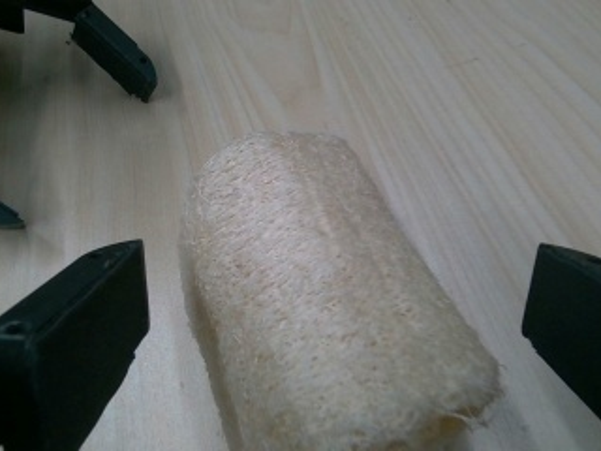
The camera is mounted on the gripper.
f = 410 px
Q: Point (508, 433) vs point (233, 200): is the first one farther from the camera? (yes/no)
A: Yes
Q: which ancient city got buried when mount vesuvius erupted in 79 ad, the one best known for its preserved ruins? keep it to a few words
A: pompeii
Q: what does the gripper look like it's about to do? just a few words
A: pick up the loofah
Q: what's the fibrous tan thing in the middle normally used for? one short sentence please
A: it's normally used for scrubbing, like washing your skin or cleaning dishes.
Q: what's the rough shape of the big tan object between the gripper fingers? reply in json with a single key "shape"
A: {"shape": "cylinder"}
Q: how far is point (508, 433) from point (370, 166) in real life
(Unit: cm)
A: About 10.7 cm
